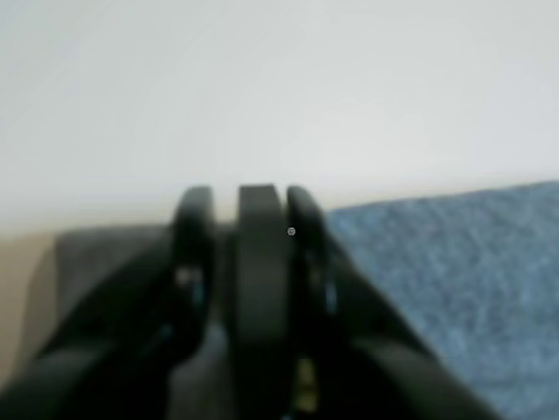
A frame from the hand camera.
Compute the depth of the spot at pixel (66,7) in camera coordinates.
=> 21.3 cm.
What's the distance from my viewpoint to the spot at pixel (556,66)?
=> 23.9 cm.
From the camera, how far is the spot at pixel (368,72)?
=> 22.5 cm.
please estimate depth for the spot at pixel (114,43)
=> 21.3 cm.
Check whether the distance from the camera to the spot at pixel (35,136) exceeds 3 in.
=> Yes.
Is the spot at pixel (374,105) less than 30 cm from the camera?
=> Yes.
